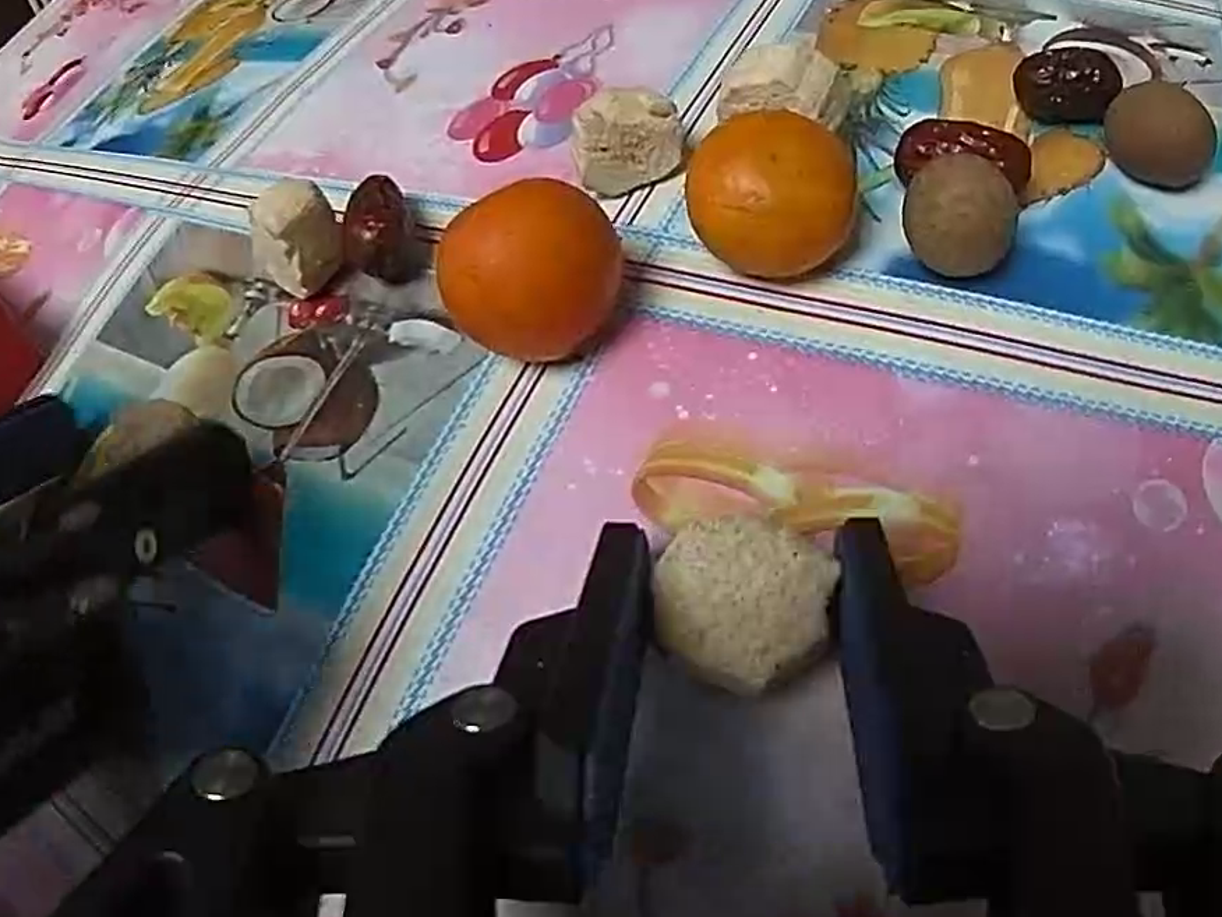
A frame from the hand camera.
The straight-line distance between the orange located at (530,261) and the brown round fruit located at (1158,122) is 12.5 centimetres.
Measured across, the orange located at (530,261) comes to 3.1 centimetres.
When the orange located at (530,261) and the brown round fruit located at (1158,122) are compared by distance to the camera, the closer is the orange.
